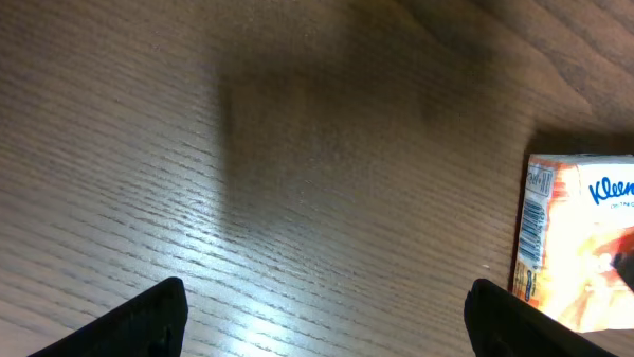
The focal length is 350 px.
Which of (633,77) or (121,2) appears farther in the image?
(633,77)

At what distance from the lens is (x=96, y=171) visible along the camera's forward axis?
0.462 ft

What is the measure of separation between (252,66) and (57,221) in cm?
10.3

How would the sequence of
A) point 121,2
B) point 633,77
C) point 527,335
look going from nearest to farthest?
point 527,335, point 121,2, point 633,77

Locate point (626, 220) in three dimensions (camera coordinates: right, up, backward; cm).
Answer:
(12.5, -1.7, -13.5)

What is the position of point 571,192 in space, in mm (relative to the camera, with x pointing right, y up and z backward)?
(100, -5, -133)

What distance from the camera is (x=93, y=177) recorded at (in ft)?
0.463

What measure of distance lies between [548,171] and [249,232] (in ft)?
0.421

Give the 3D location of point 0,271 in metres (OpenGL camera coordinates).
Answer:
(-0.132, -0.039, -0.145)

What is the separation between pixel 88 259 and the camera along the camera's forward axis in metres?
0.147

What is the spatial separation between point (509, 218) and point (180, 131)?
153mm

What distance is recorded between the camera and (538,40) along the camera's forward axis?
14.6 cm

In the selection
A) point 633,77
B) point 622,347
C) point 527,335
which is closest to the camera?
point 527,335

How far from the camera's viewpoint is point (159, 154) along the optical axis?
0.142 m

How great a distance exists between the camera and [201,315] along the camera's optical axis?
15.6 cm

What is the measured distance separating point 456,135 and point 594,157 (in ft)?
0.200

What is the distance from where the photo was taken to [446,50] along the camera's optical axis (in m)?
0.144

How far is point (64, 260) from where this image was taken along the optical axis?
146 millimetres

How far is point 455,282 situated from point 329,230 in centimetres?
6.8

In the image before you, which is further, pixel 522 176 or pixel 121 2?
pixel 522 176

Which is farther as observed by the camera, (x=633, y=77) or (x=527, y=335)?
(x=633, y=77)

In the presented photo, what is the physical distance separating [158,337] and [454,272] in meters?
0.131

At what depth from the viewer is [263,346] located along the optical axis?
16.2 cm
